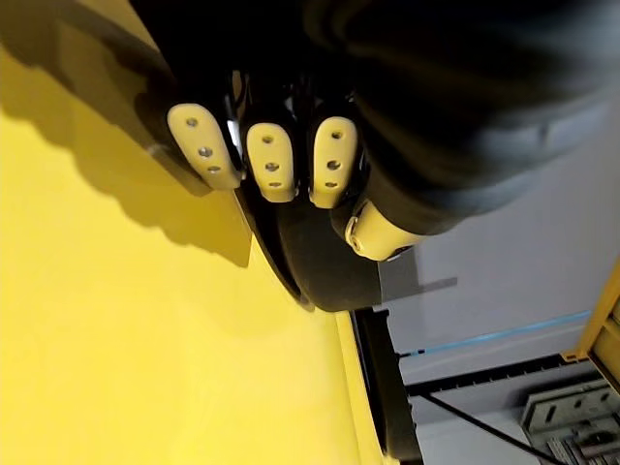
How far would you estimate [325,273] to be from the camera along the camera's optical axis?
0.141 meters

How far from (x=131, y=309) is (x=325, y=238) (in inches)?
4.27

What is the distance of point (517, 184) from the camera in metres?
0.057

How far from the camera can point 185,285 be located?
0.237 feet

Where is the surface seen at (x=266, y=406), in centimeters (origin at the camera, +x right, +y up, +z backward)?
(-2.0, -6.1, -10.8)

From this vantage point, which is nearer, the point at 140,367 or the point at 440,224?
the point at 140,367

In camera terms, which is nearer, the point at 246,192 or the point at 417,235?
the point at 417,235

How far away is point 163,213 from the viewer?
71 millimetres

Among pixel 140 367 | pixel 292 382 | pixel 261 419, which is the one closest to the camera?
pixel 140 367

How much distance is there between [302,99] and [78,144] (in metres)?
0.053

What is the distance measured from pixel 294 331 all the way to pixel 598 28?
5.66 inches

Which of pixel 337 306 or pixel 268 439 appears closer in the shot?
pixel 268 439

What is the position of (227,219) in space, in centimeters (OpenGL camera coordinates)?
(-3.3, 0.7, -10.3)

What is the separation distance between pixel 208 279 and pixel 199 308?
1.3 cm

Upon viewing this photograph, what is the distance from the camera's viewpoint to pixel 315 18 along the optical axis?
0.053 meters

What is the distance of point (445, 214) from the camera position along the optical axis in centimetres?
6.5

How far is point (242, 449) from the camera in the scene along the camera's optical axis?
0.279ft

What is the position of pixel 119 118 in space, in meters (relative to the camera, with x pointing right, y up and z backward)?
(-0.048, 0.029, -0.071)

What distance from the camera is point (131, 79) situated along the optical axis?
7.6 cm

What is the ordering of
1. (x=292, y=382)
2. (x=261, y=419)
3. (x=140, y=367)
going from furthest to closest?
(x=292, y=382), (x=261, y=419), (x=140, y=367)

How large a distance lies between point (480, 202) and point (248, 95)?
6.6 centimetres

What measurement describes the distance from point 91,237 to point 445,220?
69mm

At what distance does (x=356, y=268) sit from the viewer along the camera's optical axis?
149mm
